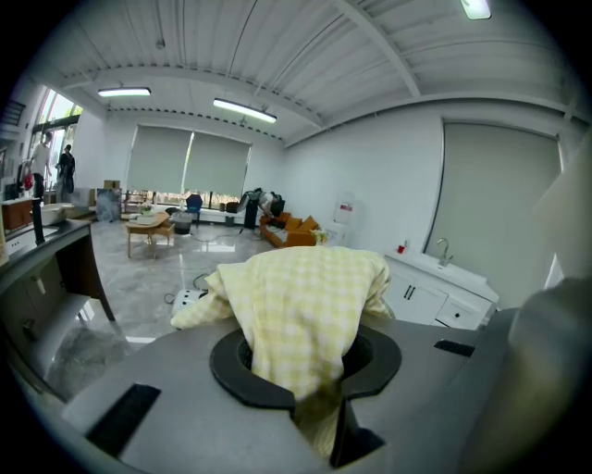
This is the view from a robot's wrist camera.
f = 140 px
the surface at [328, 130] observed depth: 8ft
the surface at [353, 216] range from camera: 7ft
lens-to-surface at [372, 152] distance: 6ft
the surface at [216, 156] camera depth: 10ft
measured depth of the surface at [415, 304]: 3ft
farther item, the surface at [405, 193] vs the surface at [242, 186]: The surface at [242, 186]
